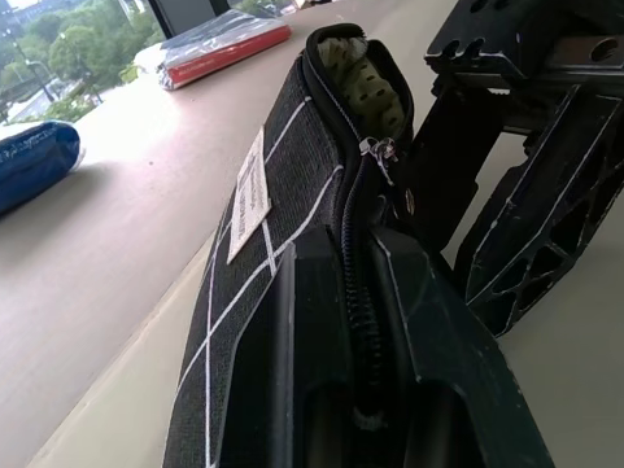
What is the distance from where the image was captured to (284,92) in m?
0.159

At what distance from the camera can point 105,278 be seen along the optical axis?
0.982 ft

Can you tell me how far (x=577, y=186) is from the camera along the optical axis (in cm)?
12.2

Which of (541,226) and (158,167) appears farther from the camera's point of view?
(158,167)

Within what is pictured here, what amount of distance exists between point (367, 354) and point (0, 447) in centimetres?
21.4

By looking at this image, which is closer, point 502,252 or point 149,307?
point 502,252

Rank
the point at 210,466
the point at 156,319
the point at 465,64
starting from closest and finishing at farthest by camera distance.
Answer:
the point at 210,466
the point at 465,64
the point at 156,319

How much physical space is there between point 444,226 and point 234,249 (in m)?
0.067

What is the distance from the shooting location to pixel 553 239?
0.430ft

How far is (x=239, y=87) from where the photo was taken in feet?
1.695

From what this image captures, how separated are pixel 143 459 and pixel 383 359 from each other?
151 millimetres

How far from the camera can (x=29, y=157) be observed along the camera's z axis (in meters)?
0.446

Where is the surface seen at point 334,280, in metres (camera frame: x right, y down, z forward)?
(0.003, 0.007, 0.074)

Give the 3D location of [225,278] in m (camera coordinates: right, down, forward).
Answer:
(-0.026, 0.013, 0.150)

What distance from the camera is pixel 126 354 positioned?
9.29 inches

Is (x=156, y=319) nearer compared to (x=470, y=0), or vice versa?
(x=470, y=0)

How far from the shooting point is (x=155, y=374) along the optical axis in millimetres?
219

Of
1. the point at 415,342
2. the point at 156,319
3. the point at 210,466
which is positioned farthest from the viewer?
the point at 156,319

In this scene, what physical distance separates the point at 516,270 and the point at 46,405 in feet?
0.683

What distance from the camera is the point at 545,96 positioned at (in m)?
0.137

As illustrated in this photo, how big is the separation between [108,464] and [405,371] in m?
0.168

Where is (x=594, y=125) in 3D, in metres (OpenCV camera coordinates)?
(0.067, -0.026, 0.121)
